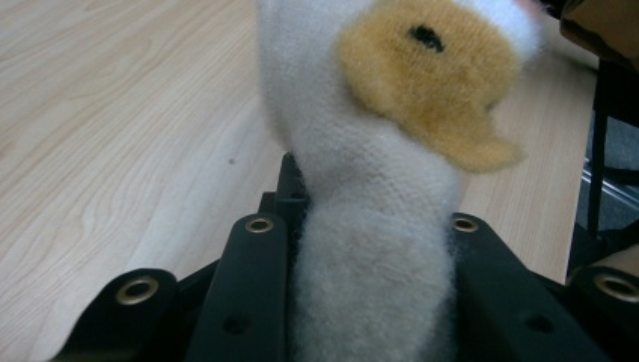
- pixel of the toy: (x=368, y=249)
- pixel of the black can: not in this picture
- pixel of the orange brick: can't see any orange brick
